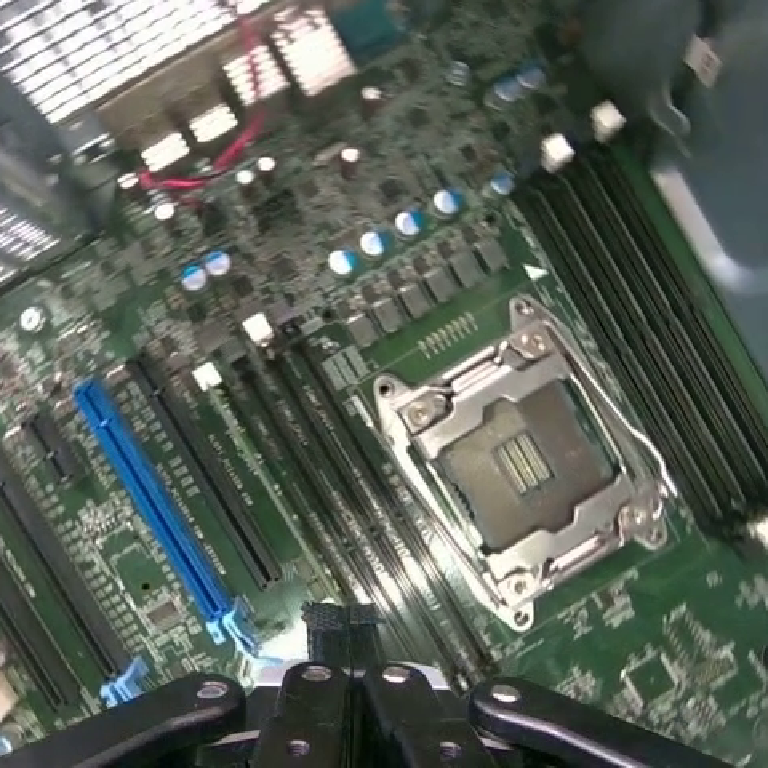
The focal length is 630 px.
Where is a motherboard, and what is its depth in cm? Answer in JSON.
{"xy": [416, 367], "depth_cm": 22.3}
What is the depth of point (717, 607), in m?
0.227
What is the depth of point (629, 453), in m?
0.225
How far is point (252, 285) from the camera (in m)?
0.220
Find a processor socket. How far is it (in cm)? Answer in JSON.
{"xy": [512, 444], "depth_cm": 22.2}
